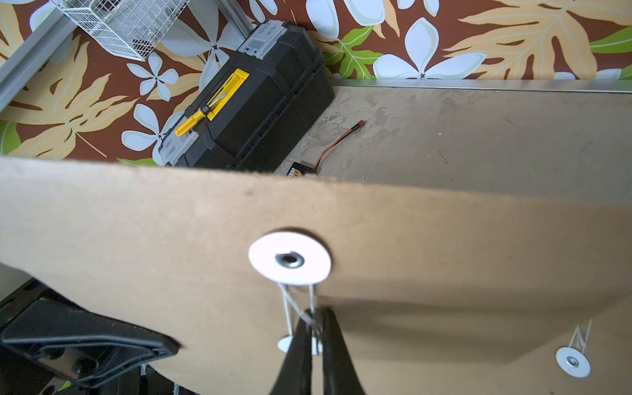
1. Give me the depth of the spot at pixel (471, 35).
Roughly 0.377 metres
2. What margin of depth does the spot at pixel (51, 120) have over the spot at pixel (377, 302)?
Roughly 0.345 metres
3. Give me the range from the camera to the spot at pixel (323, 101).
Roughly 0.554 metres
